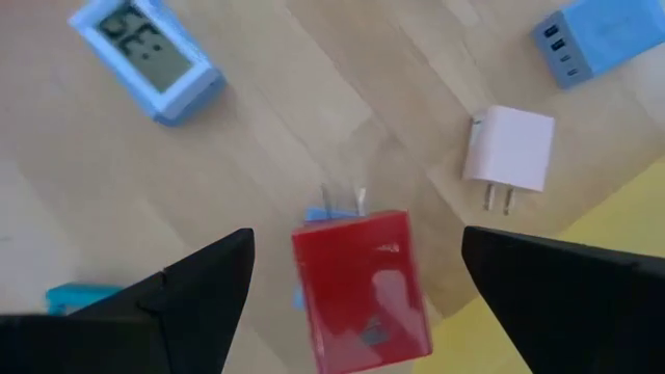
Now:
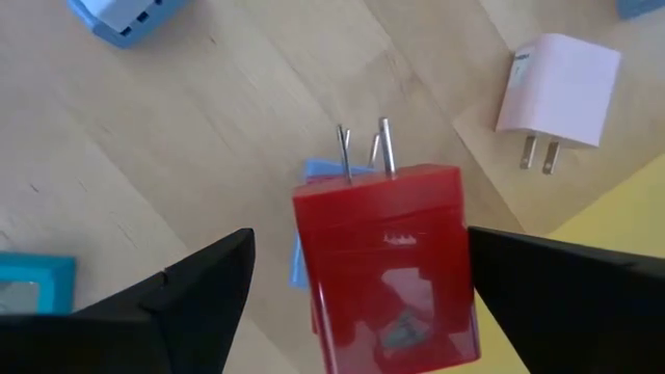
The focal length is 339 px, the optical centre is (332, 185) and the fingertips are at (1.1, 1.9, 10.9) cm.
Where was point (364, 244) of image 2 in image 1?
[344, 269]
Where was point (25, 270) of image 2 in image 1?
[89, 296]
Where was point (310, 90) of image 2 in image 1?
[310, 153]
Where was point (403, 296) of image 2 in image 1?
[373, 307]
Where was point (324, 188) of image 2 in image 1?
[313, 228]
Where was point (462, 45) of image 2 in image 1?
[431, 112]
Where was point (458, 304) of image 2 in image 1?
[413, 312]
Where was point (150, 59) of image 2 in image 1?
[190, 135]
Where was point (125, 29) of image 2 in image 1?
[176, 117]
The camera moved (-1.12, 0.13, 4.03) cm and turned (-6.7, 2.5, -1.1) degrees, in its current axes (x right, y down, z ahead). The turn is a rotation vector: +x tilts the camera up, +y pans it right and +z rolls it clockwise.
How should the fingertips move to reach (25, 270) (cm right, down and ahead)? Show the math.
Same point in image 1: (89, 296)
Lens distortion: small
Corrected for the turn = (89, 296) rotated by (6.7, -2.5, 1.1) degrees = (72, 252)
Parallax in x = 72 − 25 = 47 px
Pixels from centre = 72 − 332 = -260 px
Depth = (focal length × move right − pixels from centre × move ahead) / parallax = (339 × (-1.12) − (-260) × 4.03) / 47 = (-379.68 − (-1047.8)) / 47 = 668.12 / 47 = 14.2 cm
Right of the camera = (x − centre x) × depth / focal length = (25 − 332) × 14.2 / 339 = -12.9 cm
Down from the camera = (y − centre y) × depth / focal length = (270 − 185) × 14.2 / 339 = 3.6 cm
From the fingertips = (right, down, depth) − fingertips = (-12.9, 3.6, 14.2) − (1.1, 1.9, 10.9) = (-14.0, 1.7, 3.3) cm
Would the fingertips close on that exact spot? no
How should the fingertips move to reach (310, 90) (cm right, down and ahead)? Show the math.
Same point in image 1: (310, 153)
Lens distortion: small
Corrected for the turn = (310, 153) rotated by (6.7, -2.5, 1.1) degrees = (296, 112)
Parallax in y = 112 − 90 = 22 px
Pixels from centre = 112 − 185 = -73 px
Depth = (focal length × move down − pixels from centre × move ahead) / parallax = (339 × 0.13 − (-73) × 4.03) / 22 = (44.07 − (-294.19)) / 22 = 338.26 / 22 = 15.4 cm
Right of the camera = (x − centre x) × depth / focal length = (310 − 332) × 15.4 / 339 = -1.0 cm
Down from the camera = (y − centre y) × depth / focal length = (90 − 185) × 15.4 / 339 = -4.3 cm
From the fingertips = (right, down, depth) − fingertips = (-1.0, -4.3, 15.4) − (1.1, 1.9, 10.9) = (-2.1, -6.2, 4.5) cm
Would the fingertips close on that exact spot? no
